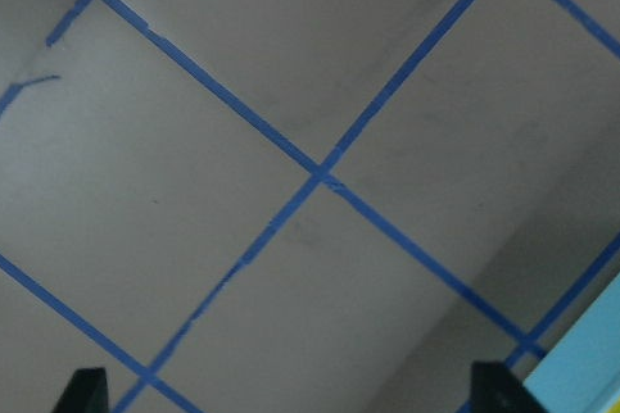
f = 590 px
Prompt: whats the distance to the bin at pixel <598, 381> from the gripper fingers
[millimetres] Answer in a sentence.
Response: Measured at the fingertips, my distance to the bin at pixel <598, 381> is 398mm.

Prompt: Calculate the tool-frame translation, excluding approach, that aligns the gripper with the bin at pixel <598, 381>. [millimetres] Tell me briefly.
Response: Go 256mm to the right and 133mm down.

